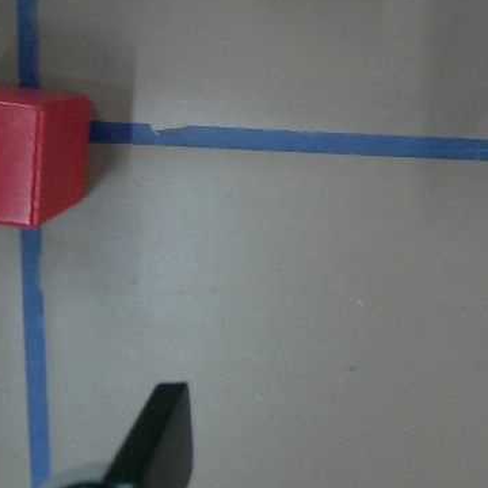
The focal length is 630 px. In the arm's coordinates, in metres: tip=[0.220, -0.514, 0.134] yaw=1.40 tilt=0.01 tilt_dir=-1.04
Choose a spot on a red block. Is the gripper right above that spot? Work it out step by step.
Red block: pixel (0, 151)
Going straight down, the gripper lands at: (360, 260)
Error right in the picture ≈ -0.138 m
Error up in the picture ≈ 0.058 m
Picture right, in the arm's axes = (cos(yaw), sin(yaw)) = (cos(1.40), sin(1.40)) = (0.170, 0.985)
Picture up, in the arm's axes = (-sin(yaw), cos(yaw)) = (-0.985, 0.170)
Move = error right × picture right + error up × picture up = -0.138 × (0.170, 0.985) + 0.058 × (-0.985, 0.170) = (-0.081, -0.126) m
Target = tip + move = (0.220, -0.514) + (-0.081, -0.126) = (0.139, -0.640) m
Distance to move = √((-0.081)² + (-0.126)²) = 0.150 m
Lined up (within 0.02 m)? 0.150 ≥ 0.02, so no
